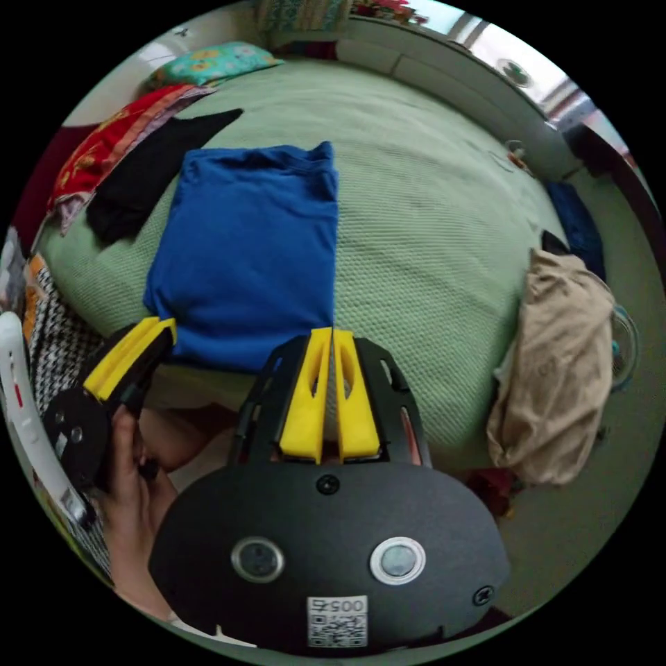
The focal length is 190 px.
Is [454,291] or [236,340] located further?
[454,291]

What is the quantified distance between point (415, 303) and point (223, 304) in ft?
0.745

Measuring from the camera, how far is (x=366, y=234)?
23.5 centimetres

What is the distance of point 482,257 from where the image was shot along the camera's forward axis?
261 millimetres

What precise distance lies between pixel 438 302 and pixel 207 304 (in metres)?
0.286

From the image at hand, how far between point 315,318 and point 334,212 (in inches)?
5.44

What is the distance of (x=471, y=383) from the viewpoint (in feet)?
0.757

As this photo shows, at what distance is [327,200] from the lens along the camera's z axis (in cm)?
21.5

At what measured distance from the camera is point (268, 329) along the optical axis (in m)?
0.197

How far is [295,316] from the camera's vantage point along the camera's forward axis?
0.199 m

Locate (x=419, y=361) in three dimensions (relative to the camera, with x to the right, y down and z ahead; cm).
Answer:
(10.3, 2.9, 22.4)

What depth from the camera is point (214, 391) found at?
0.199 metres

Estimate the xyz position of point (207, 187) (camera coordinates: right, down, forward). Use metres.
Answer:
(-0.181, -0.212, 0.190)

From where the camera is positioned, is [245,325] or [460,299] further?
[460,299]

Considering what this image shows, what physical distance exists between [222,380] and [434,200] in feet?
1.373

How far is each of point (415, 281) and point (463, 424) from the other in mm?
211

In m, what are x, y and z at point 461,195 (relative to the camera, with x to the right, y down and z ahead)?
(0.253, -0.284, 0.277)

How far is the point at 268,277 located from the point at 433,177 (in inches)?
14.34

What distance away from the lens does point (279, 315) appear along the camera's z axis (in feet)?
0.647

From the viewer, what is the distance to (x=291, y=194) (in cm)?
20.8
